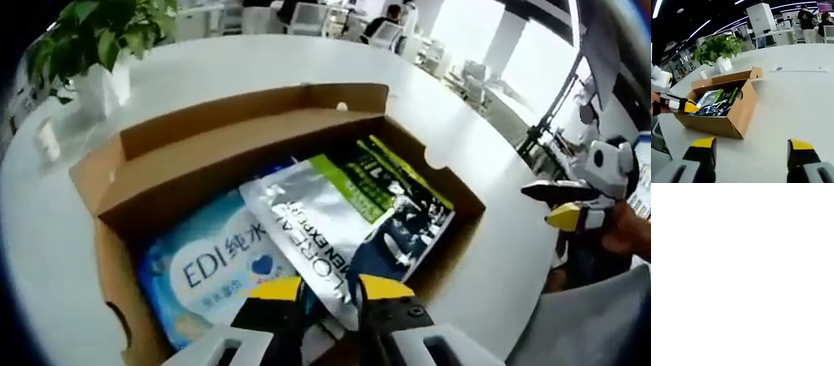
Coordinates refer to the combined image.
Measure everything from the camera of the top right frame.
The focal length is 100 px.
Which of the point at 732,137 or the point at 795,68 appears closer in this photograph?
the point at 732,137

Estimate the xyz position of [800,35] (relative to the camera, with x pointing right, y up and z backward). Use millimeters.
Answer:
(1639, 1627, -2289)

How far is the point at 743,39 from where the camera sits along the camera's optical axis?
5.539m

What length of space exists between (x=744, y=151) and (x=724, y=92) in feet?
0.640

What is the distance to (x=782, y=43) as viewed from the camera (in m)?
2.734

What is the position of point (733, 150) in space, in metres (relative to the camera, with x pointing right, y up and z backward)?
(-0.025, -0.146, -0.226)

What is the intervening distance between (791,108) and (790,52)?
0.554 metres

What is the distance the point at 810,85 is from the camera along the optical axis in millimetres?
308

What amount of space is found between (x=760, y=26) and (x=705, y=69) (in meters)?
4.908

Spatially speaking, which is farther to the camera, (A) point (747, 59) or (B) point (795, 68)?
(A) point (747, 59)

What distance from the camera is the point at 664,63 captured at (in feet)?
15.536

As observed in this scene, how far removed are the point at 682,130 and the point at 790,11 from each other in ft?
23.605

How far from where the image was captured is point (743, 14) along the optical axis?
4.827m

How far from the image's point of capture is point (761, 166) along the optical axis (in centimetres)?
16.9

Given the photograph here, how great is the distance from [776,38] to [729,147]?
3.270 m

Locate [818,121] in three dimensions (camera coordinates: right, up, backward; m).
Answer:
(0.183, -0.073, -0.193)

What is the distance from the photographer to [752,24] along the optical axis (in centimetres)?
483.0

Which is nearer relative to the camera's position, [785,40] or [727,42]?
[727,42]

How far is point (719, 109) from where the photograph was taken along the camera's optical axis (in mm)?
270

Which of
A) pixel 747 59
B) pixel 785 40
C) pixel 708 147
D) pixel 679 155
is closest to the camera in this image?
pixel 708 147

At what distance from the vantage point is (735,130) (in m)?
0.222

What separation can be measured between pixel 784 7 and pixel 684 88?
691.6cm

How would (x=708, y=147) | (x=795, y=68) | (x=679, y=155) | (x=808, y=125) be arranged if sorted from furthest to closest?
(x=795, y=68), (x=679, y=155), (x=808, y=125), (x=708, y=147)
